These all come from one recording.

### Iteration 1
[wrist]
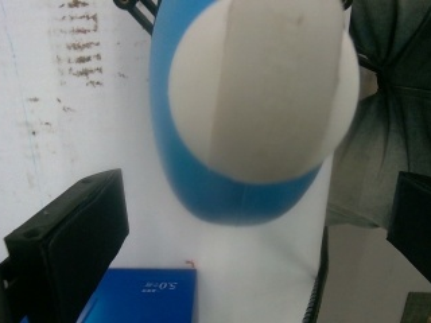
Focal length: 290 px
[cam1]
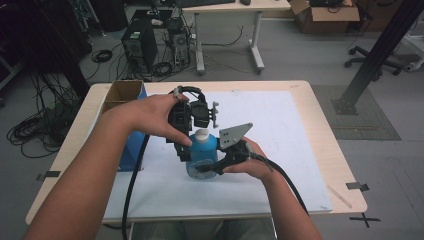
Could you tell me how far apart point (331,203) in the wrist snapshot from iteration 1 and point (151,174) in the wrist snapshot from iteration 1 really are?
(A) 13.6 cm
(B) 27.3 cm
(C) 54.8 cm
(B) 27.3 cm

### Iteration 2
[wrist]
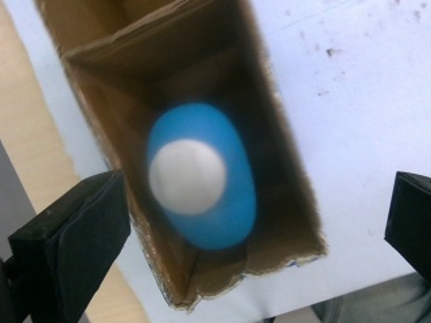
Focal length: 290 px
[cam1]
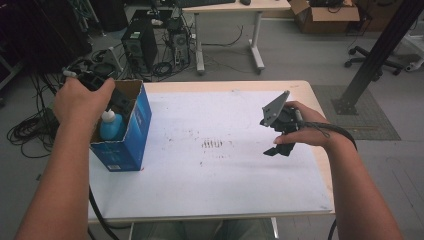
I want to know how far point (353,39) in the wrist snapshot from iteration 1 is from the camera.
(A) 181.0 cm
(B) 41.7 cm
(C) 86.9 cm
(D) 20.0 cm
(B) 41.7 cm

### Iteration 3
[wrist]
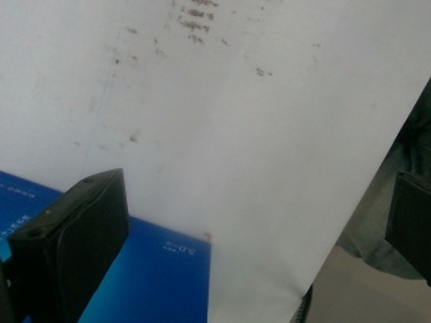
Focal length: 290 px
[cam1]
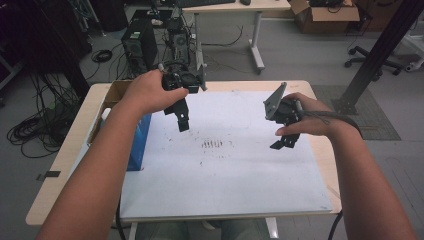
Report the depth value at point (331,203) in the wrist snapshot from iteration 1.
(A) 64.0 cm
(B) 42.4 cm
(B) 42.4 cm
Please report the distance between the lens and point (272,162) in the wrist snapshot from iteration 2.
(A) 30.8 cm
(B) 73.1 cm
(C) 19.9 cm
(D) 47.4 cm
(A) 30.8 cm
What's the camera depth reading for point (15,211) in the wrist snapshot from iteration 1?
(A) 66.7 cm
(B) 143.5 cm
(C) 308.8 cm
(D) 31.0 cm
(D) 31.0 cm
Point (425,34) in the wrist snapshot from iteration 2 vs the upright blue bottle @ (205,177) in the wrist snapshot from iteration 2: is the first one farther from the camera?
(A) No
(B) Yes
(B) Yes
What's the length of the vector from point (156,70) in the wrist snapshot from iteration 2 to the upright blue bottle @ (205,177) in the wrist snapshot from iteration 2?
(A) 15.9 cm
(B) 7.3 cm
(A) 15.9 cm
